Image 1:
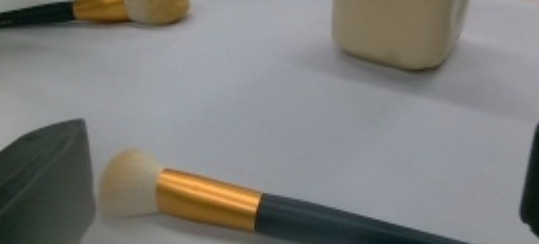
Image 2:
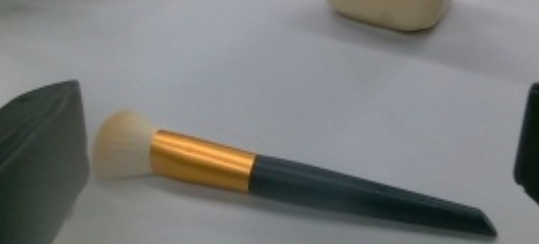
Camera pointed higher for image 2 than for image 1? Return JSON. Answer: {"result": "no"}
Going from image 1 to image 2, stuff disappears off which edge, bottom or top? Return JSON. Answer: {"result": "top"}
